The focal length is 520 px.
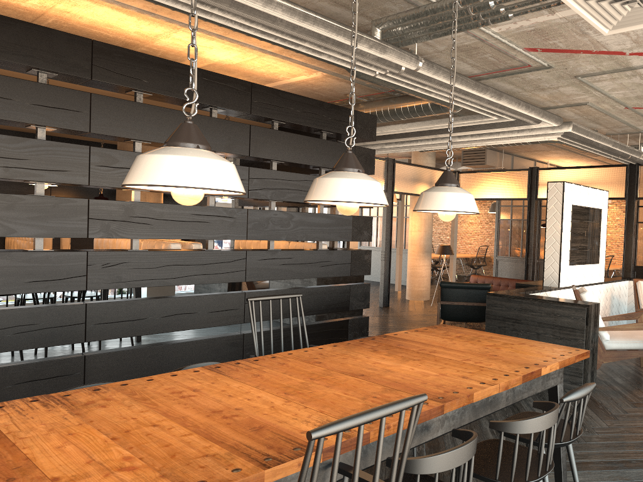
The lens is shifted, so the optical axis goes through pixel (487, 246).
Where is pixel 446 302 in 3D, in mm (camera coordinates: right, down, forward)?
(-541, 749, 6919)

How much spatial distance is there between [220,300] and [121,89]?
6.11ft

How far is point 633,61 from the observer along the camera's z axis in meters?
4.84

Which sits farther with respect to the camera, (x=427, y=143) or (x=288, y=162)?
(x=427, y=143)

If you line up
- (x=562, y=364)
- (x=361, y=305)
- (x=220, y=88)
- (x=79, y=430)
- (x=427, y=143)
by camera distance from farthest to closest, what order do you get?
(x=427, y=143)
(x=361, y=305)
(x=220, y=88)
(x=562, y=364)
(x=79, y=430)

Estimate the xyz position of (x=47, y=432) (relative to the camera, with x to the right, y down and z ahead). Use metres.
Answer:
(-1.35, 0.57, 1.60)

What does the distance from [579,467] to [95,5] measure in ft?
16.3

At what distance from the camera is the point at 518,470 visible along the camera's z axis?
86.1 inches

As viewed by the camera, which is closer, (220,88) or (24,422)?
(24,422)

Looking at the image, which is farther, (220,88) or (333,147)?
(333,147)

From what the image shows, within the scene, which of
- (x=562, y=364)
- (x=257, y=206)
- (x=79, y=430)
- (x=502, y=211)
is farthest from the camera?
(x=502, y=211)

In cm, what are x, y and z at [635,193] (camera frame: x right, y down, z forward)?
(251, -89, 885)

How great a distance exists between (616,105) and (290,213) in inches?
159

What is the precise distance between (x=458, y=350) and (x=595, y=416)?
1.86m

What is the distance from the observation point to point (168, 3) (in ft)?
10.0

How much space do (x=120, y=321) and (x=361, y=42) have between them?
9.28 ft

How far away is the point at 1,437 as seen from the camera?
5.09ft

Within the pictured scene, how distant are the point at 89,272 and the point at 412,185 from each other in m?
6.62

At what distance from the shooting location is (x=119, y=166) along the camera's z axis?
3977 millimetres

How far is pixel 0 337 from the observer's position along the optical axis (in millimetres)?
3476

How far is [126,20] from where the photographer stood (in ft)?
14.3

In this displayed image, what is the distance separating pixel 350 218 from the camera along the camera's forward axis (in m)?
5.77

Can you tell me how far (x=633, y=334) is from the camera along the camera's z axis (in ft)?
18.2
